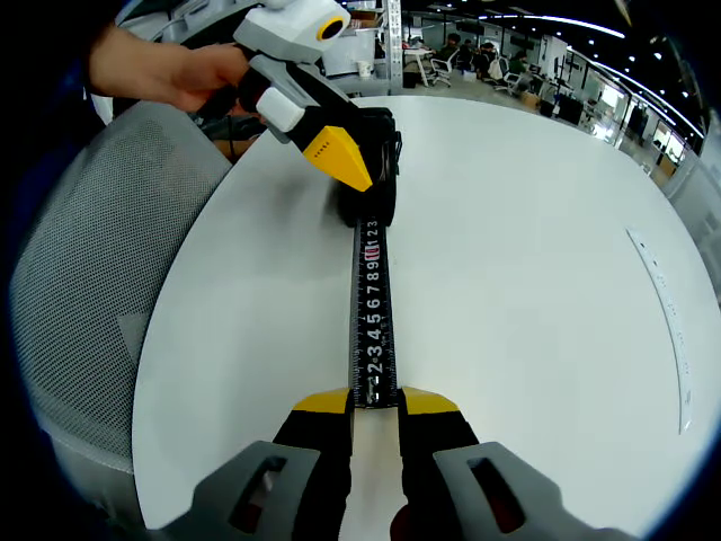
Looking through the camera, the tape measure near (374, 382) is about 11cm away.
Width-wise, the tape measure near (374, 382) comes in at 2cm.
